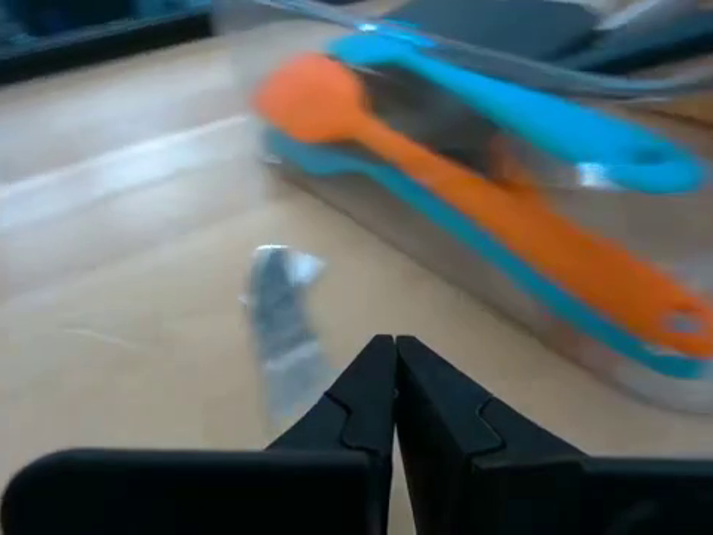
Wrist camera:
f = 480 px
Estimate the true distance between the blue spatula at (x=565, y=134) and the loose steel spoon at (x=282, y=320). In millimetres, please.
Answer: Close to 104 millimetres.
I need to know: is the blue spatula at (x=565, y=134) over 260 millimetres from the camera? True or false?
Answer: false
Range to the spot at (x=525, y=427)? In millimetres, please.
Answer: I'd estimate 66 millimetres.
